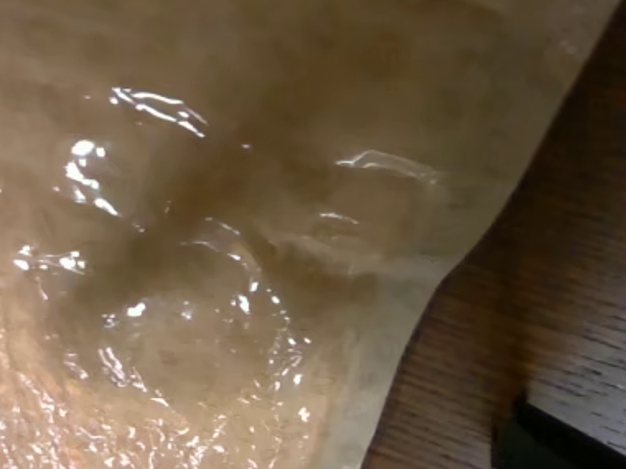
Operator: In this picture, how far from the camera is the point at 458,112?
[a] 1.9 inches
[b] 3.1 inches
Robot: [b]
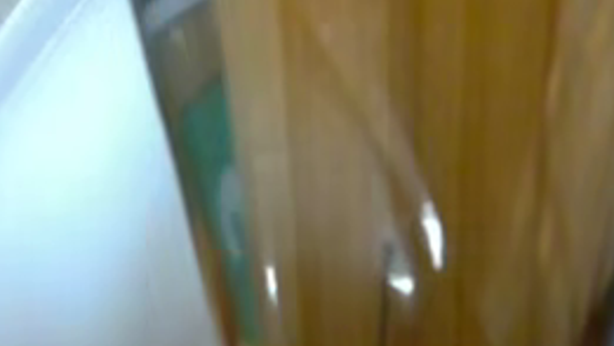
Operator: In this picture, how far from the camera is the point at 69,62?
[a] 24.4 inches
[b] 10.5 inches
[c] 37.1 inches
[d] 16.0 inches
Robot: [d]
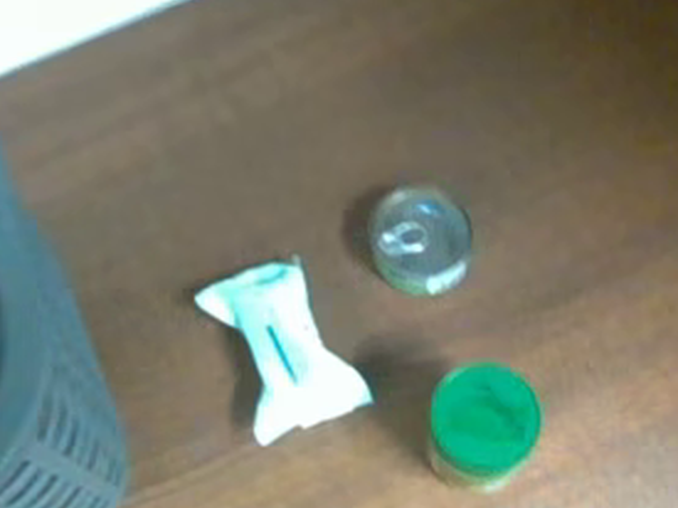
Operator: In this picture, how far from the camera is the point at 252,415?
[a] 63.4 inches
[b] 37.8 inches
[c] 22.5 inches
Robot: [c]
